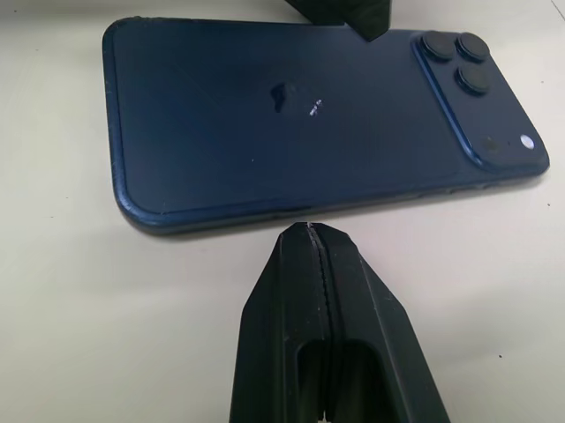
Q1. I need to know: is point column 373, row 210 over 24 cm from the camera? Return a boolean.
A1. False

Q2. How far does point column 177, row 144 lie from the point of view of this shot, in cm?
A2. Roughly 9.7 cm.

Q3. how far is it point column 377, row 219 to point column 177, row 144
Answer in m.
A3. Roughly 0.066 m.

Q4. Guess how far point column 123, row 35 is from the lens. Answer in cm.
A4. Roughly 10.7 cm.

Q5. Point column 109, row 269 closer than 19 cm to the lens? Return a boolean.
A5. True

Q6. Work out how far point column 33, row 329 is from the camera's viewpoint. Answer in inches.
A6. Roughly 3.4 in.

